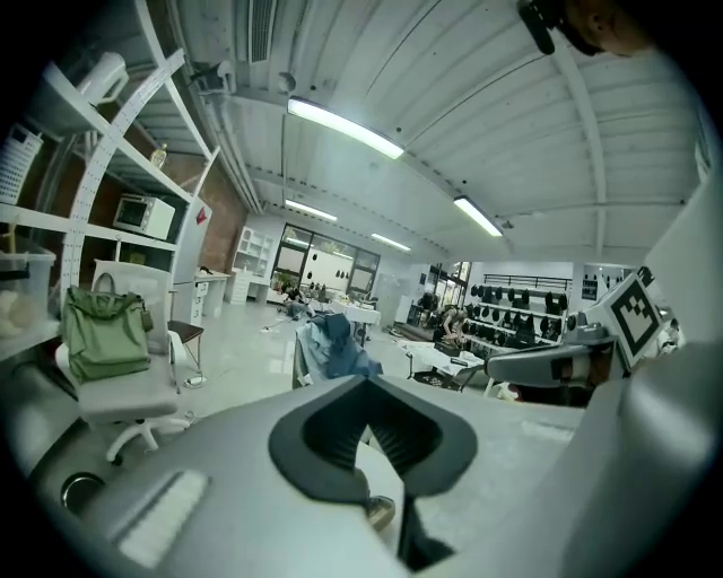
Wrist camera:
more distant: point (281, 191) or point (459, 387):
point (281, 191)
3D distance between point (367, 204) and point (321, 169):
1.21 metres
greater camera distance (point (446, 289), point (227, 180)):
point (446, 289)
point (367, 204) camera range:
3.38 metres
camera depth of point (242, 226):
3.84 metres
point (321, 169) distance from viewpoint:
2.51 metres
